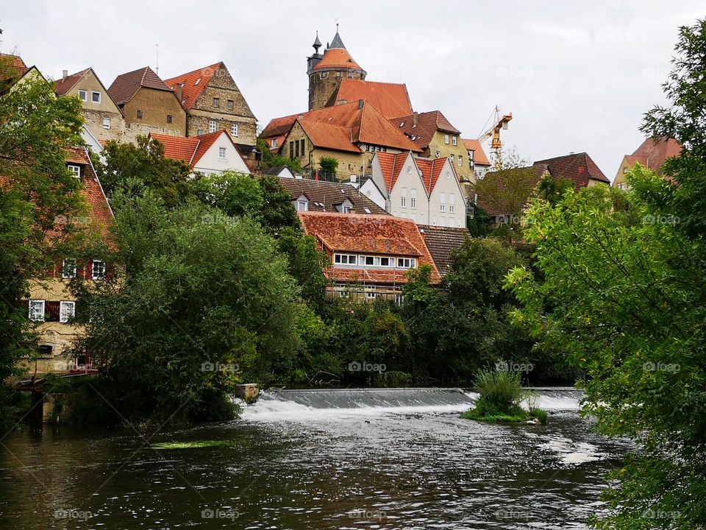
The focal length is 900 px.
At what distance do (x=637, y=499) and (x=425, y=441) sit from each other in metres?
18.0

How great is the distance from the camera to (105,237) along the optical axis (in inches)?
1421

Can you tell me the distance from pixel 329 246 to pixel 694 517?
49763mm

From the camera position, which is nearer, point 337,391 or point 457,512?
point 457,512

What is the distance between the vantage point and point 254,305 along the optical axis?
1351 inches

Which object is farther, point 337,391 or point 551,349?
point 337,391

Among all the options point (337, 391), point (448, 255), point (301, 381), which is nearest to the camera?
point (337, 391)

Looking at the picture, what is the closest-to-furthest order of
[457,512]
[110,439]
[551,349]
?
[551,349] → [457,512] → [110,439]

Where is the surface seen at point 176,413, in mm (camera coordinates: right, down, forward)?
(-6586, 5518, 33688)

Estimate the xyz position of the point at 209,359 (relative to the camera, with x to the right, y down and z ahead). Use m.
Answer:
(-5.24, 3.45, 33.00)

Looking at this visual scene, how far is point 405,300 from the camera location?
5888 cm

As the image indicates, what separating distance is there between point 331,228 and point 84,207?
28.4 metres

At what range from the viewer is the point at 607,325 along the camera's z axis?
13648mm

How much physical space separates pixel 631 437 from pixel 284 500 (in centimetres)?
919

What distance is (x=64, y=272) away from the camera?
3466 centimetres

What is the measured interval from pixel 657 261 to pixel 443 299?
45.3 m

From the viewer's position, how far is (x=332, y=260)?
2411 inches

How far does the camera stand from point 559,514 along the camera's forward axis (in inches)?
792

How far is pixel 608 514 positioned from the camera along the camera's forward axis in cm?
1973

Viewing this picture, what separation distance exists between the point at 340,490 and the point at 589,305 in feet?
34.9

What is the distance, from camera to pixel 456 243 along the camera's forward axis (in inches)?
2820

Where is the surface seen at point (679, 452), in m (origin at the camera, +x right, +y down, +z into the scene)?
(4.78, 2.74, 13.25)

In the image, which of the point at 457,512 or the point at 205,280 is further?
the point at 205,280
